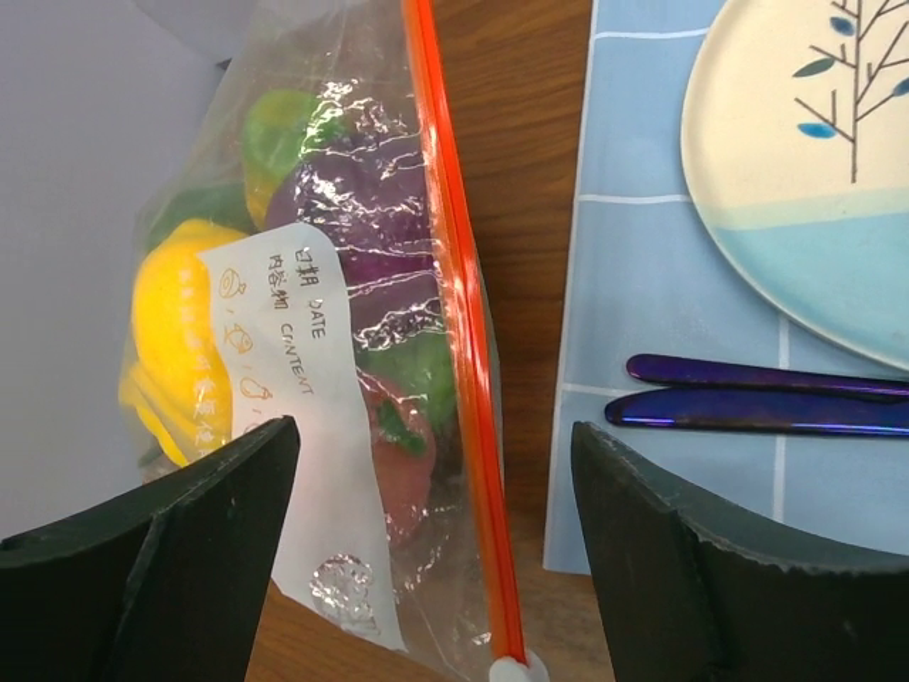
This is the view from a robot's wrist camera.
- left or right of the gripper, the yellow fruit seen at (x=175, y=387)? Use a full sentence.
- The lateral correction needed for the yellow fruit seen at (x=175, y=387) is to the left.
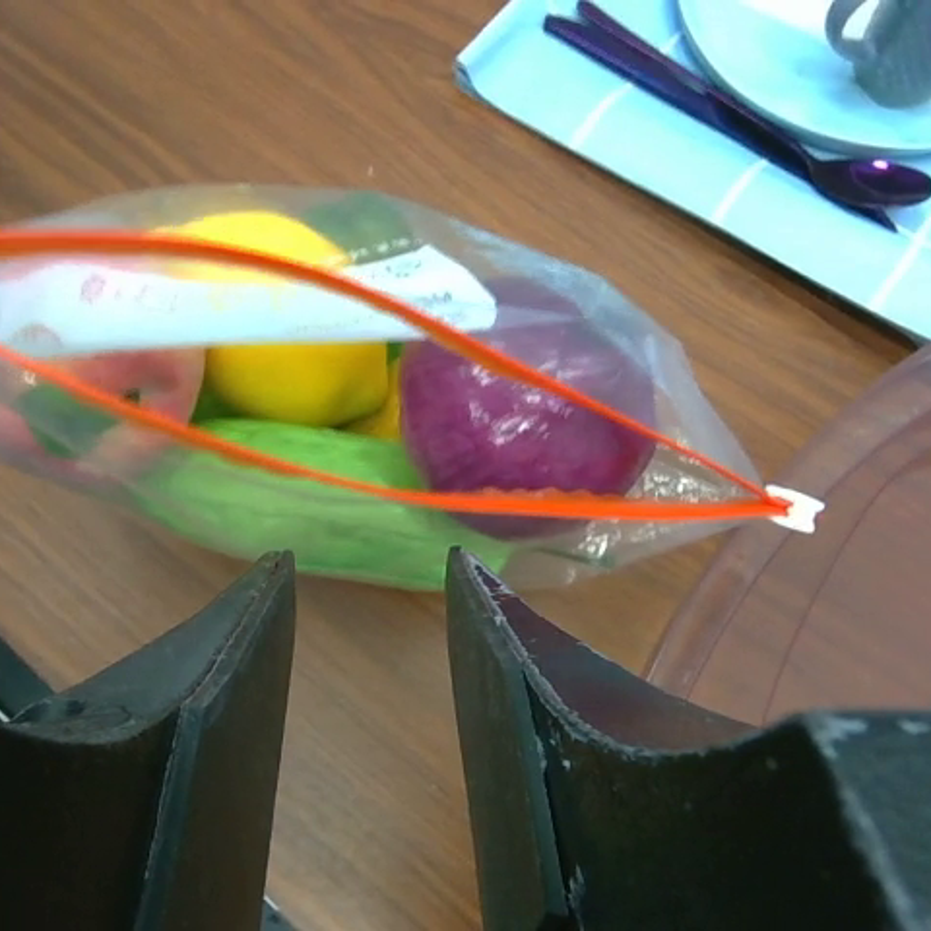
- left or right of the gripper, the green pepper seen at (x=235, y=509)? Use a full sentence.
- The lateral correction needed for the green pepper seen at (x=235, y=509) is to the left.
